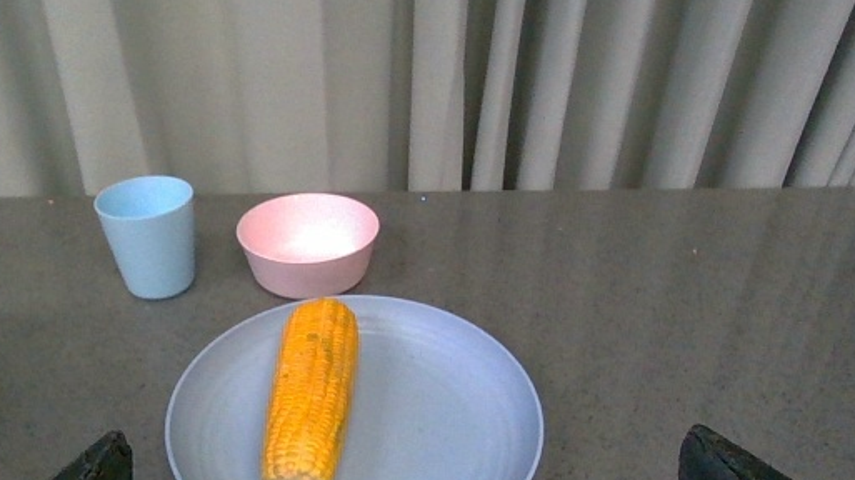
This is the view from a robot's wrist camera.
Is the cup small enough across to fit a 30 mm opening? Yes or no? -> no
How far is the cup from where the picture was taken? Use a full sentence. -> In this image, the depth of the cup is roughly 508 mm.
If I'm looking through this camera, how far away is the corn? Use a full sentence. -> In this image, the depth of the corn is roughly 380 mm.
